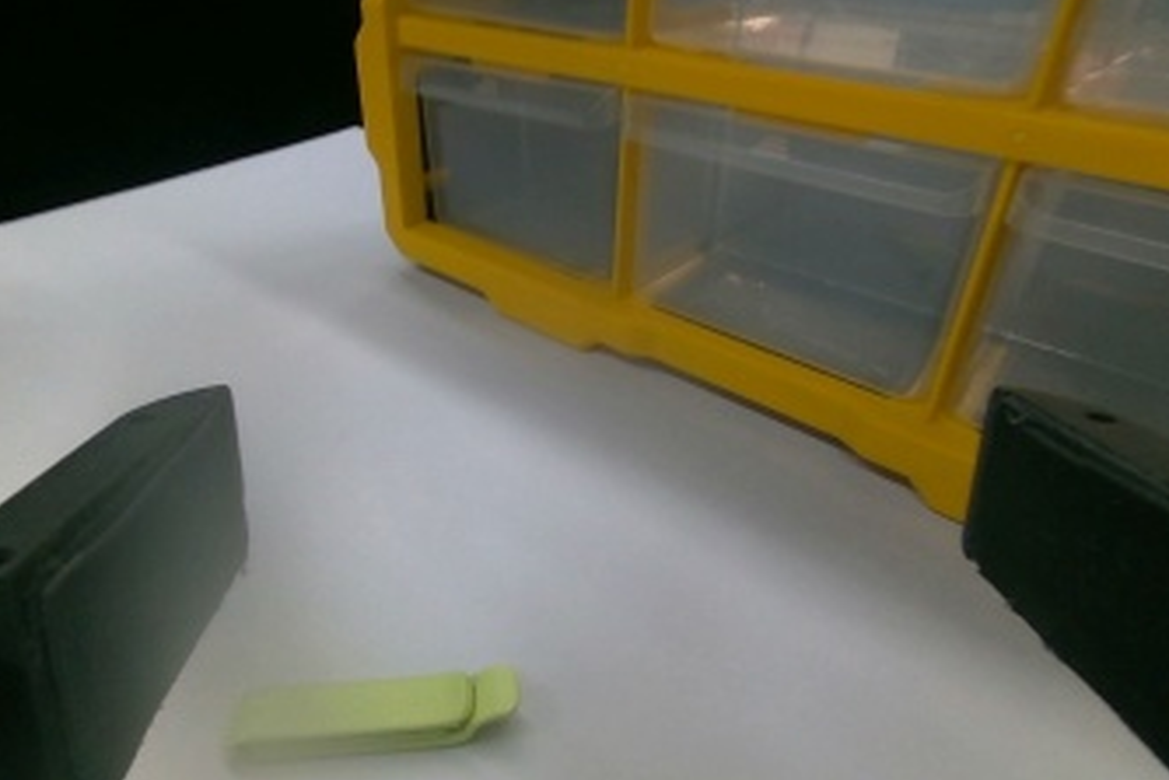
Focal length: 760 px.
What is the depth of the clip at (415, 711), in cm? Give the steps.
True span ≈ 6.5 cm
Edge pixels: (230, 729), (520, 702)
Span in the image = √((520 − 230)² + (729 − 702)²) = 291 px
Depth = focal length × true span ÷ span in the image = 760 × 6.5 ÷ 291 = 17.0 cm
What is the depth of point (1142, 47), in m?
0.170
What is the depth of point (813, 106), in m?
0.218
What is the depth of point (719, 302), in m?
0.275
